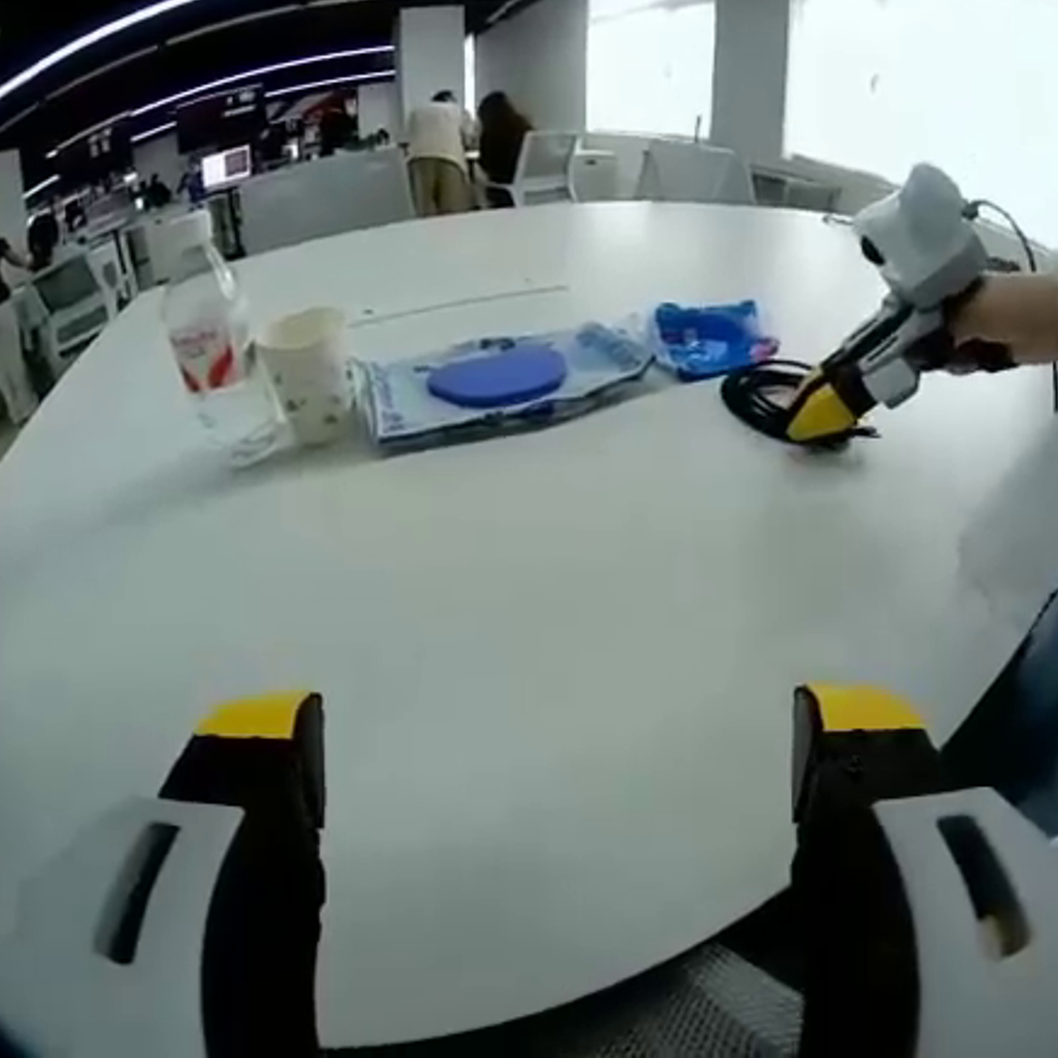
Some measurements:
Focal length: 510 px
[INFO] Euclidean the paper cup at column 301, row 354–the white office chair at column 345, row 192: 1074 mm
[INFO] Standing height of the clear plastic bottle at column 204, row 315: 142 mm
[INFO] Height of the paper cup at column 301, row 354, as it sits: 81 mm
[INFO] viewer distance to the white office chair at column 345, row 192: 1064 mm
